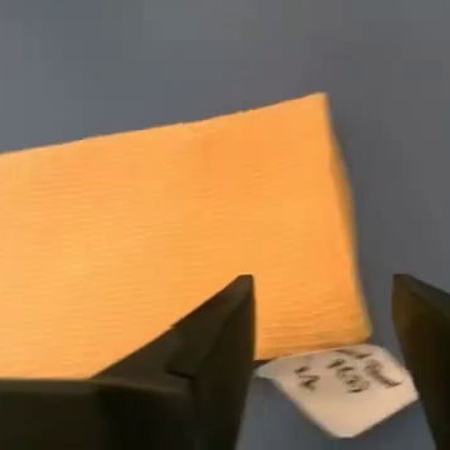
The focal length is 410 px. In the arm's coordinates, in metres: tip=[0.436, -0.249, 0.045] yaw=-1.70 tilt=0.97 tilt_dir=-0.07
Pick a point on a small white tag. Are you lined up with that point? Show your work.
Small white tag: at (348, 383)
Going straight down, the gripper lands at: (324, 354)
Gap right in the picture ≈ 0.007 m
Gap up in the picture ≈ -0.011 m
Picture right, in the arm's axes = (cos(yaw), sin(yaw)) = (cos(-1.70), sin(-1.70)) = (-0.129, -0.992)
Picture up, in the arm's axes = (-sin(yaw), cos(yaw)) = (0.992, -0.129)
Move = gap right × picture right + gap up × picture up = 0.007 × (-0.129, -0.992) + (-0.011) × (0.992, -0.129) = (-0.012, -0.006) m
Goal = tip + move = (0.436, -0.249) + (-0.012, -0.006) = (0.424, -0.255) m
Distance to move = √((-0.012)² + (-0.006)²) = 0.013 m
Lined up (within 0.02 m)? 0.013 < 0.02, so yes
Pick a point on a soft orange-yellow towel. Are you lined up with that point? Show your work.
Soft orange-yellow towel: at (61, 244)
Going straight down, the gripper lands at: (324, 354)
Gap right in the picture ≈ -0.120 m
Gap up in the picture ≈ 0.056 m
Picture right, in the arm's axes = (cos(yaw), sin(yaw)) = (cos(-1.70), sin(-1.70)) = (-0.129, -0.992)
Picture up, in the arm's axes = (-sin(yaw), cos(yaw)) = (0.992, -0.129)
Move = gap right × picture right + gap up × picture up = -0.120 × (-0.129, -0.992) + 0.056 × (0.992, -0.129) = (0.071, 0.112) m
Goal = tip + move = (0.436, -0.249) + (0.071, 0.112) = (0.507, -0.137) m
Distance to move = √(0.071² + 0.112²) = 0.133 m
Lined up (within 0.02 m)? 0.133 ≥ 0.02, so no
